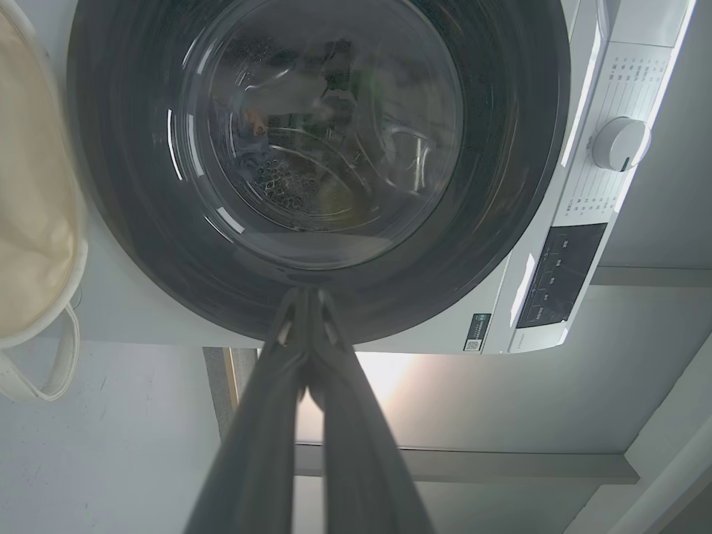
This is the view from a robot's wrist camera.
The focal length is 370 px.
quick q: the spot at <35, 165> farther from cam than the spot at <150, 358>? Return a boolean. Answer: False
quick q: the spot at <582, 84> farther from cam than the spot at <524, 260>? Return a boolean. Answer: False
quick q: the spot at <97, 300> farther from cam than the spot at <431, 228>? Return a boolean. Answer: True
how far is the spot at <524, 260> from the spot at <97, 300> in real life
Give it in cm. Answer: 59.3
If you stretched a string from the spot at <582, 84> straight to the spot at <35, 165>, how long would it be (cm)? Answer: 59.1
Work out how far the spot at <97, 474> is from the spot at <150, 358>. Give it in cm. Answer: 31.2
Please tell me the depth of the spot at <97, 474> as seen from the camera. Give it in cm. Answer: 77.6
